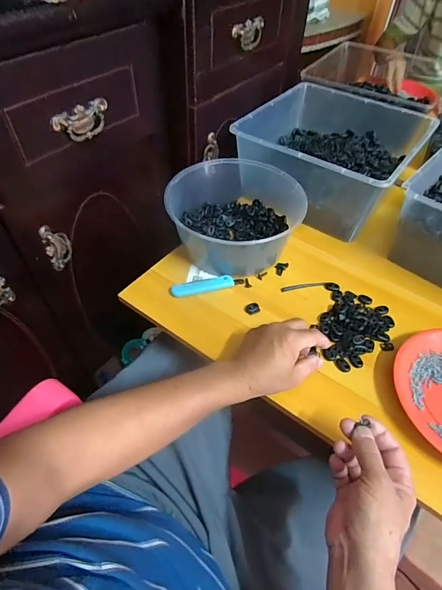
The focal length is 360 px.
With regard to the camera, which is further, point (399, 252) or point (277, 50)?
point (277, 50)

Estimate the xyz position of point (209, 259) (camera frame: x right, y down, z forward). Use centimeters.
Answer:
(-1.8, -5.9, 59.7)

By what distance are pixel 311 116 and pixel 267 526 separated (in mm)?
812

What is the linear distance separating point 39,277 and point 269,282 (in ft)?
1.267

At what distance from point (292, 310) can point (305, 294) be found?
0.137 ft

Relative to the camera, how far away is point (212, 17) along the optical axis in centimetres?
56.7

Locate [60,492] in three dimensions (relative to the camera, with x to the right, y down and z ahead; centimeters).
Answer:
(-14.2, 17.5, 32.0)

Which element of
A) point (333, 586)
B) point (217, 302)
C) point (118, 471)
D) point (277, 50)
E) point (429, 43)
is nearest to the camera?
point (333, 586)

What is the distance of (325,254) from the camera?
634 mm

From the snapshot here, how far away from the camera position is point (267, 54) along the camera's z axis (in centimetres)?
73.6

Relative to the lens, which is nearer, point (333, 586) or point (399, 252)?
point (333, 586)

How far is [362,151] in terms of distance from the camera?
0.716 m

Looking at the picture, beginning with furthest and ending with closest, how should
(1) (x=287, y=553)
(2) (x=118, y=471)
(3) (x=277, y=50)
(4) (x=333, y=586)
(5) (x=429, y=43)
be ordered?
1. (5) (x=429, y=43)
2. (3) (x=277, y=50)
3. (1) (x=287, y=553)
4. (2) (x=118, y=471)
5. (4) (x=333, y=586)

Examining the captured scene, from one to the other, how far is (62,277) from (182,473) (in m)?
0.392

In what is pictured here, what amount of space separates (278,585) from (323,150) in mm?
716

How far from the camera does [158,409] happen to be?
38.7 cm

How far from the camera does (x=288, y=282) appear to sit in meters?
0.606

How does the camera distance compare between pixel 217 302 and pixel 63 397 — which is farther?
pixel 217 302

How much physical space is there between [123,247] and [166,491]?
46.5 cm

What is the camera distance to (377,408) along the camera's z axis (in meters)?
0.463

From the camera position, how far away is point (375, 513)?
313 millimetres

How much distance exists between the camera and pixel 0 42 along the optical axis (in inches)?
15.40

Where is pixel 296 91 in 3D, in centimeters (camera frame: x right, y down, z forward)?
(16.6, -44.5, 79.1)
